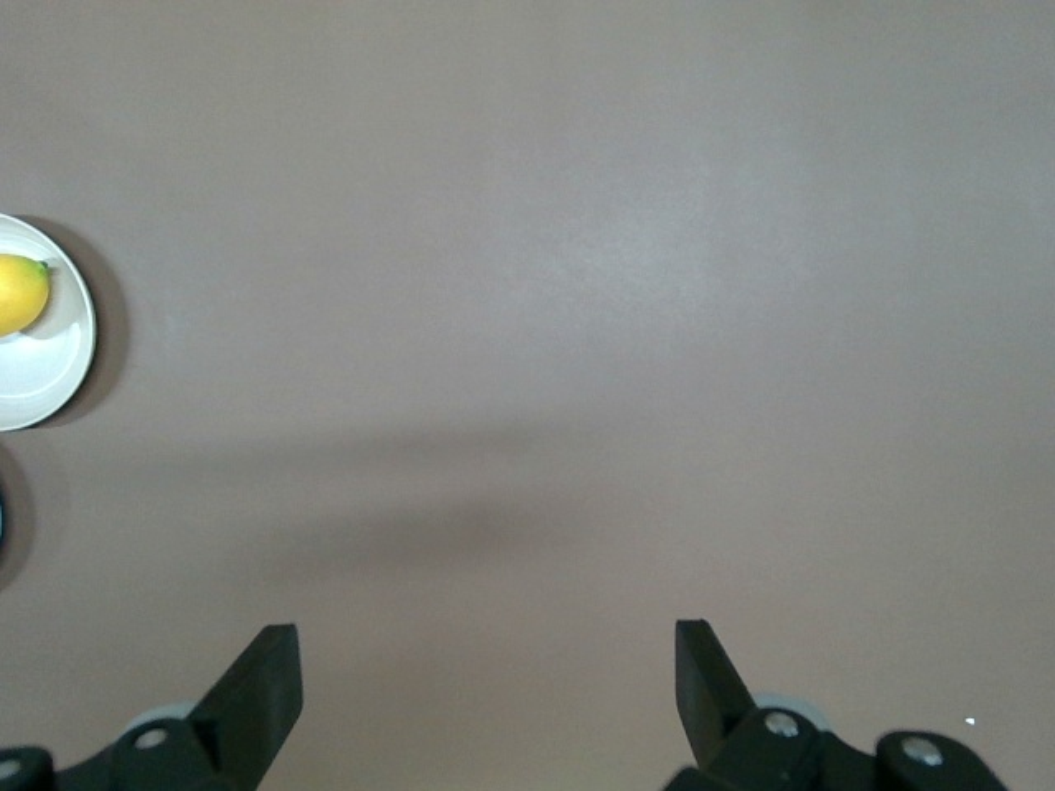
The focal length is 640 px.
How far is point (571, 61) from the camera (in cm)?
55.7
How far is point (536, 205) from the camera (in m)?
0.570
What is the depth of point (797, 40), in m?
0.550
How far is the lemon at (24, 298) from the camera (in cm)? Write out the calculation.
Actual span ≈ 6.2 cm
Edges: (24, 257), (24, 328)
Span in the image = 328 − 257 = 71 px
Distance from the camera = focal length × actual span ÷ span in the image = 640 × 6.2 ÷ 71 = 55.9 cm
